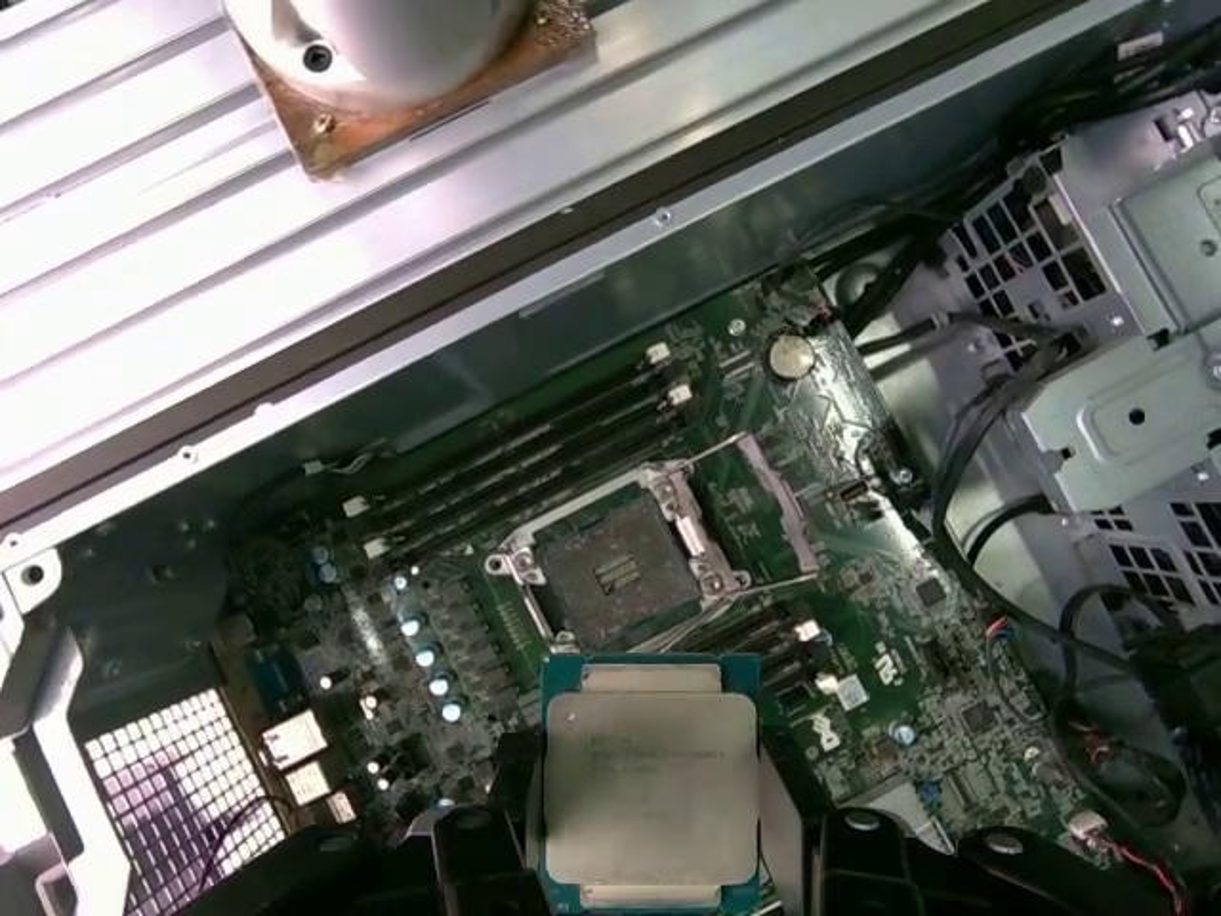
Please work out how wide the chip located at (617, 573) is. Approx. 5.8 cm
